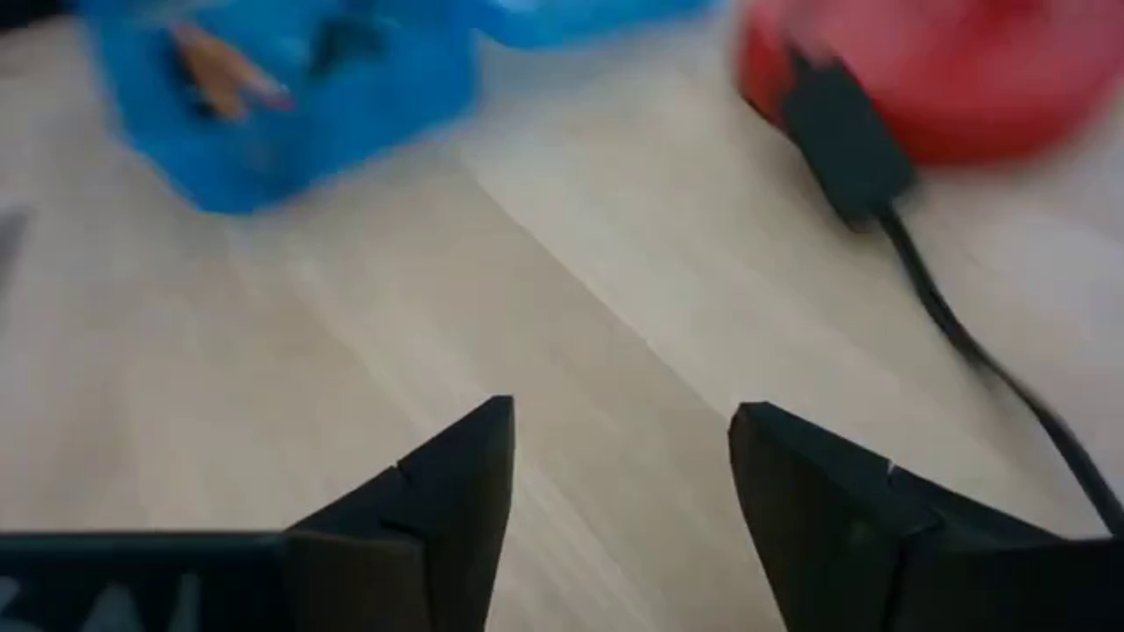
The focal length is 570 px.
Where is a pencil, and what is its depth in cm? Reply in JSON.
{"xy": [222, 65], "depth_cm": 26.4}
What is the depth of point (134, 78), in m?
0.26
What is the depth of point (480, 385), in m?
0.17
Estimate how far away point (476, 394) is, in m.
0.17
